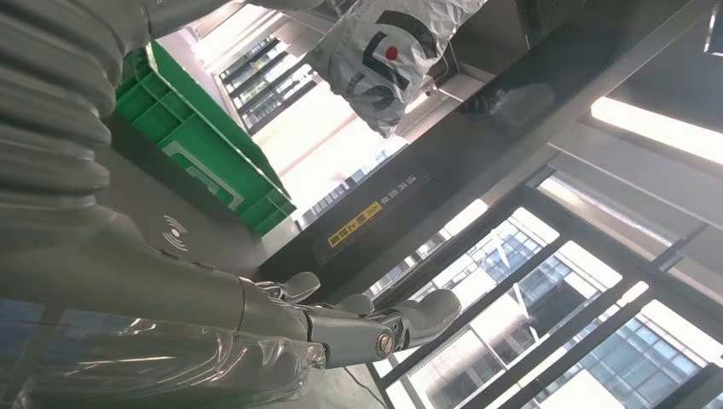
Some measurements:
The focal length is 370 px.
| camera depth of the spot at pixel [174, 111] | 23.6 inches |
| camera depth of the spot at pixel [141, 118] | 22.8 inches |
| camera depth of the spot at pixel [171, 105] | 23.4 inches |
